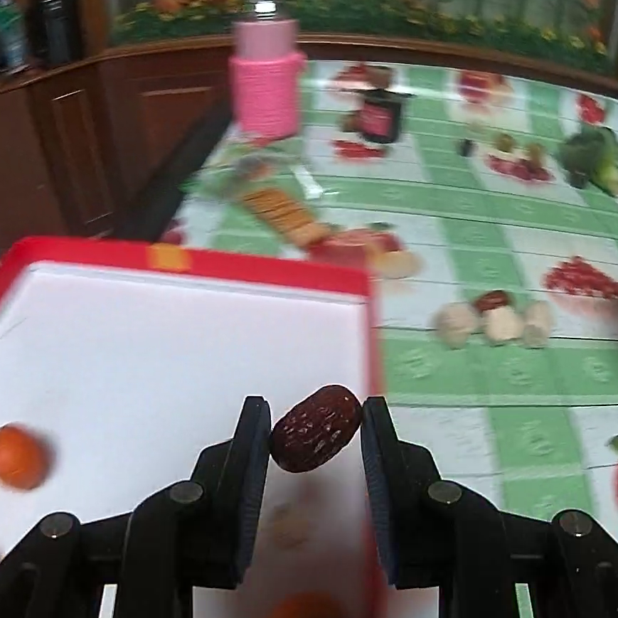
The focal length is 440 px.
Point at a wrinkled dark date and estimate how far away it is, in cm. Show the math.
Location: (321, 425)
Edges: (277, 464), (353, 395)
Span in the image = √((353 − 277)² + (464 − 395)²) = 103 px
Physical span ≈ 3.0 cm
Depth = focal length × physical span ÷ span in the image = 440 × 3.0 ÷ 103 = 12.8 cm
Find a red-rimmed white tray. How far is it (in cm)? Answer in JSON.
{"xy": [131, 355], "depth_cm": 24.4}
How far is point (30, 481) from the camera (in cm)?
16.4
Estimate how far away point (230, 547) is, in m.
0.067
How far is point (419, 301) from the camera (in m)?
0.304
